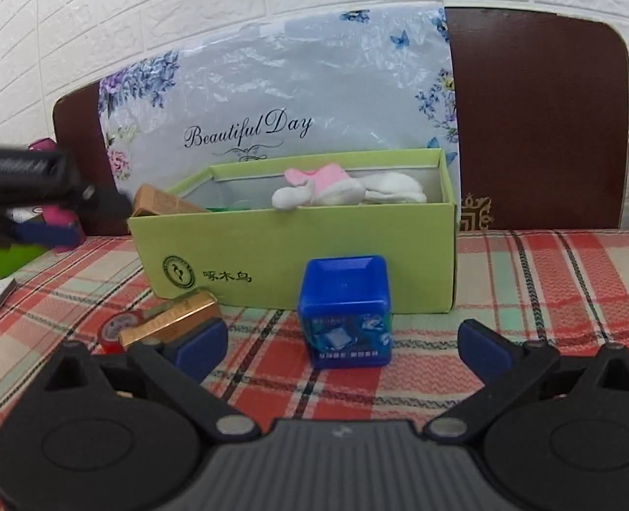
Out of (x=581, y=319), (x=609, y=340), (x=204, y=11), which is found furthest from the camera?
(x=204, y=11)

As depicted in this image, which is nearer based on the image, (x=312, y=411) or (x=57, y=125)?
(x=312, y=411)

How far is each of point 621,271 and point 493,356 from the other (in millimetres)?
257

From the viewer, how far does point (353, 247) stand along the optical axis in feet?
0.80

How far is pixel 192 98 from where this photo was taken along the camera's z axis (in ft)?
1.29

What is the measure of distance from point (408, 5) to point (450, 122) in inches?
5.23

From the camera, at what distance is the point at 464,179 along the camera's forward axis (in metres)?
0.35

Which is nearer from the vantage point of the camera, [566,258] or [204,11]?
[566,258]

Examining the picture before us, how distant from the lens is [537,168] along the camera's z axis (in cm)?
32.0

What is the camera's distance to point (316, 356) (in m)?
0.22

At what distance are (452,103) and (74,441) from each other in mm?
375

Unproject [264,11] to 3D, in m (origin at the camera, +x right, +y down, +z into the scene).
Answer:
(-0.063, -0.278, 0.347)

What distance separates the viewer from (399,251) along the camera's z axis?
235mm

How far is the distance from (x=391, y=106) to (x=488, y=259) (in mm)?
179

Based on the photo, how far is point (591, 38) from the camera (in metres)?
0.24

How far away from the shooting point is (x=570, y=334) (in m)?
0.20

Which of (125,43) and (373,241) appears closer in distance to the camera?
(373,241)

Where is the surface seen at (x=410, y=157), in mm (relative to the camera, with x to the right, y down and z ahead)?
(97, -100, 351)

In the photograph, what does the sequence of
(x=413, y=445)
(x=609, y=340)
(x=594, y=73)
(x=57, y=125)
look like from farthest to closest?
1. (x=57, y=125)
2. (x=594, y=73)
3. (x=609, y=340)
4. (x=413, y=445)

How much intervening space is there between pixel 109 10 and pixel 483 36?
20.34 inches

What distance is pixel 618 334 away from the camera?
0.610 ft

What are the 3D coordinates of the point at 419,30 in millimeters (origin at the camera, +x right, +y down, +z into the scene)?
(100, -220, 296)

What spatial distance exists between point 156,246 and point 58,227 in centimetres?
9.1
